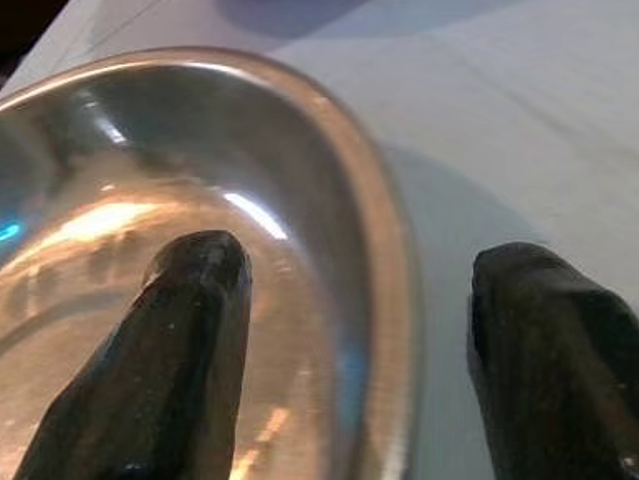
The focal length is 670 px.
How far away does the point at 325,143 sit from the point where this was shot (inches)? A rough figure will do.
5 in
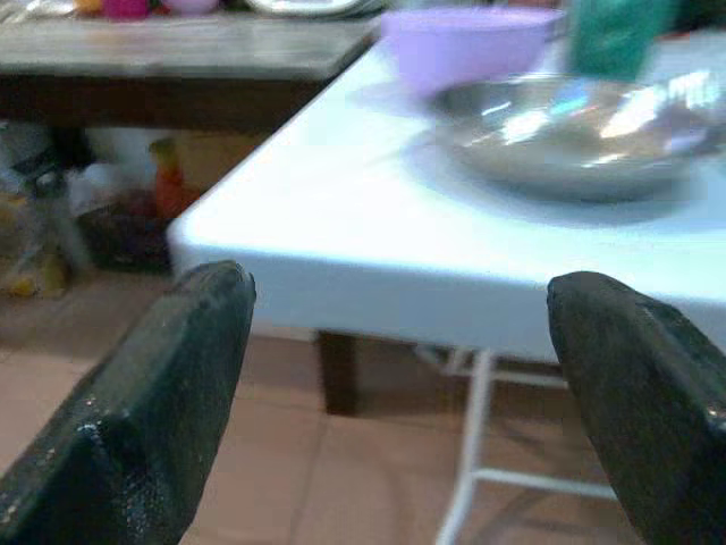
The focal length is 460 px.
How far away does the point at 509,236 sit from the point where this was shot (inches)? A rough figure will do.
8 in
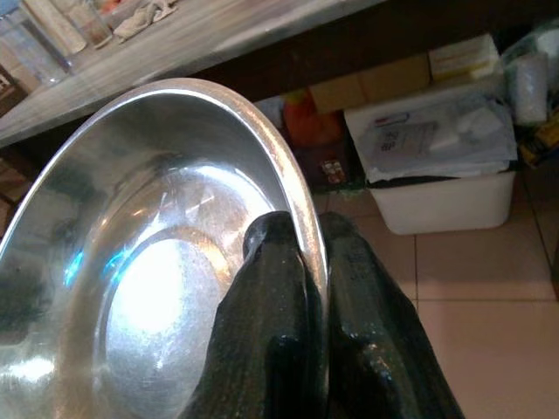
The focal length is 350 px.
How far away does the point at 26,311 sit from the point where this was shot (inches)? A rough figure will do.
6 in
